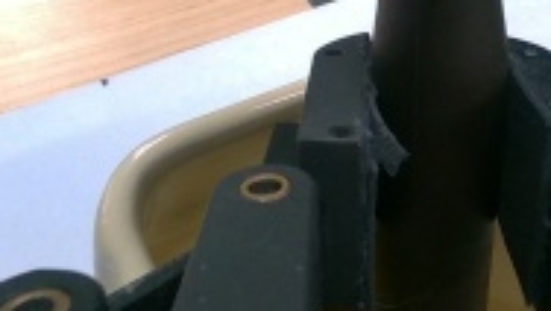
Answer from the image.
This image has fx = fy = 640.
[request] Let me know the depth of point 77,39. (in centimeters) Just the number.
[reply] 29.2
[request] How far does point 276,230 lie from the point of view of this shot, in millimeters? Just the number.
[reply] 67
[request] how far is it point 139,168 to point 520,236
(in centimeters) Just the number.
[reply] 14.9
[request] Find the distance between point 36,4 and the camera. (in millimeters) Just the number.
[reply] 300
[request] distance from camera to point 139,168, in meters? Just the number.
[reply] 0.214
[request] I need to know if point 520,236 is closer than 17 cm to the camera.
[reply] yes
